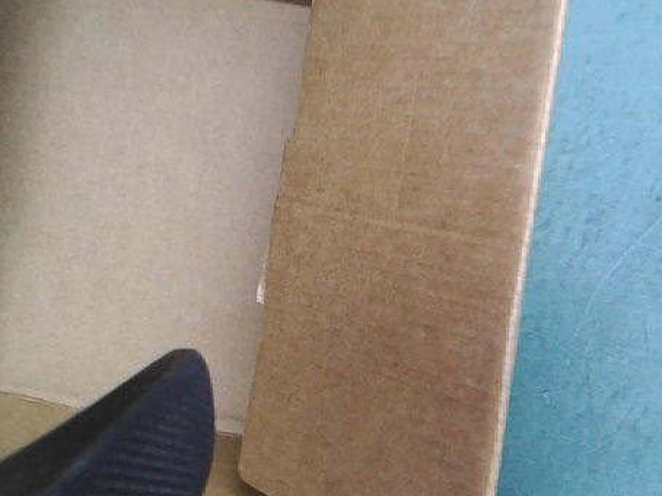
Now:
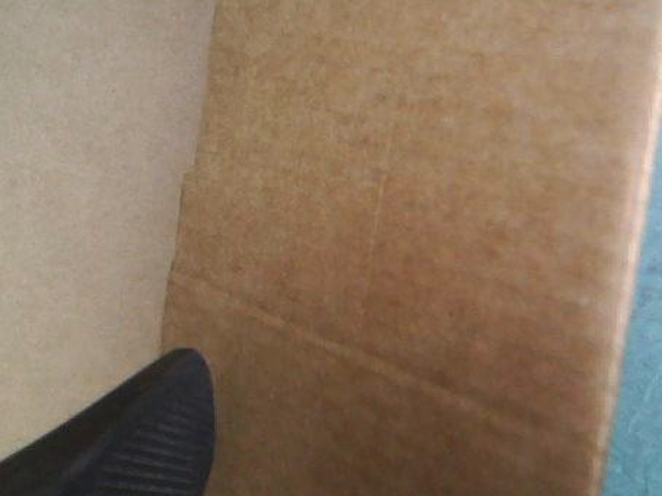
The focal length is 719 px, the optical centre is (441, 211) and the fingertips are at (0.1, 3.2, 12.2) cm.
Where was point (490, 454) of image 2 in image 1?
[469, 258]
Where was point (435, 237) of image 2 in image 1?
[439, 147]
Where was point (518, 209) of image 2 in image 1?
[484, 124]
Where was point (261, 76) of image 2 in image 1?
[336, 72]
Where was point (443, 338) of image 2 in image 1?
[443, 202]
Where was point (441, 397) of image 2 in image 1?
[442, 235]
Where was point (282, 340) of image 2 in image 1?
[349, 226]
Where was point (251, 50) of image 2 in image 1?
[330, 58]
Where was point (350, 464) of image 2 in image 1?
[390, 286]
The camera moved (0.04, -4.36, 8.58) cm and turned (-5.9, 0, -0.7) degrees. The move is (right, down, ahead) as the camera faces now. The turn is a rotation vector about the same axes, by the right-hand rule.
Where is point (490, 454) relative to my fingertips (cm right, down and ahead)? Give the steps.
Same point in image 1: (469, 258)
Lens distortion: small
Corrected for the turn = (469, 258) rotated by (5.9, 0, 0.7) degrees = (469, 184)
Shift in y = 184 - 454 = -270 px
Pixels from centre = 184 - 211 = -27 px
Depth = (focal length × move down - pixels from centre × move ahead) / shift = (719 × (-4.36) - (-27) × 8.58) / (-270) = (-3134.84 - (-231.66)) / (-270) = -2903.18 / (-270) = 10.8 cm
Right of the camera = (x - centre x) × depth / focal length = (490 - 441) × 10.8 / 719 = 0.7 cm
Down from the camera = (y - centre y) × depth / focal length = (454 - 211) × 10.8 / 719 = 3.7 cm
Offset = (right, down, depth) - fingertips = (0.7, 3.7, 10.8) - (0.1, 3.2, 12.2) = (0.6, 0.5, -1.4) cm
Between the fingers? yes
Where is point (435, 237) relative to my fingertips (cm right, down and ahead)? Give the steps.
Same point in image 1: (439, 147)
Lens distortion: small
Corrected for the turn = (439, 147) rotated by (5.9, 0, 0.7) degrees = (440, 71)
Shift in y = 71 - 237 = -166 px
Pixels from centre = 71 - 211 = -140 px
Depth = (focal length × move down - pixels from centre × move ahead) / shift = (719 × (-4.36) - (-140) × 8.58) / (-166) = (-3134.84 - (-1201.2)) / (-166) = -1933.64 / (-166) = 11.6 cm
Right of the camera = (x - centre x) × depth / focal length = (435 - 441) × 11.6 / 719 = -0.1 cm
Down from the camera = (y - centre y) × depth / focal length = (237 - 211) × 11.6 / 719 = 0.4 cm
Offset = (right, down, depth) - fingertips = (-0.1, 0.4, 11.6) - (0.1, 3.2, 12.2) = (-0.2, -2.8, -0.6) cm
Between the fingers? no
